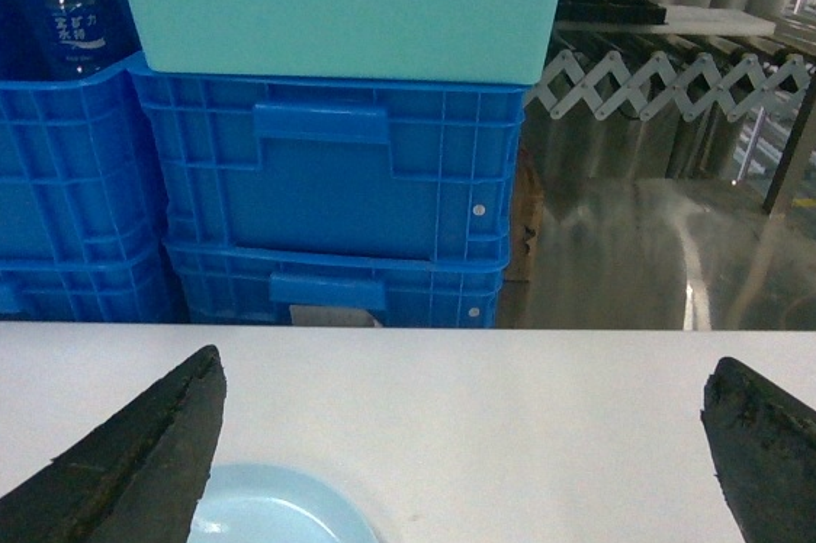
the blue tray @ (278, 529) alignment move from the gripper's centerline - 4 inches left, 10 inches down.
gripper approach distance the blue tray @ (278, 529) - 5 inches.
